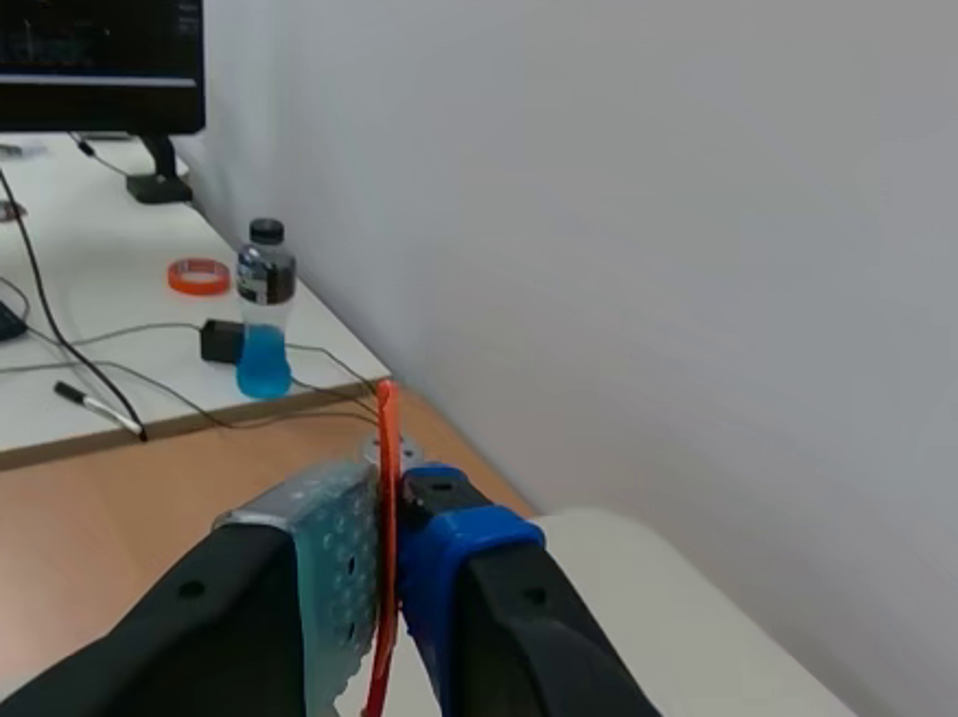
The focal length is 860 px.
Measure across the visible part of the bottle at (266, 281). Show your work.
True size ~ 22.6 cm
Opposite edges: (266, 219), (266, 396)
Size in the image = 396 - 219 = 177 px
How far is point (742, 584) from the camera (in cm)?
78.9
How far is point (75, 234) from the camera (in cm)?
138.0
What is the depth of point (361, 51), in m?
1.090
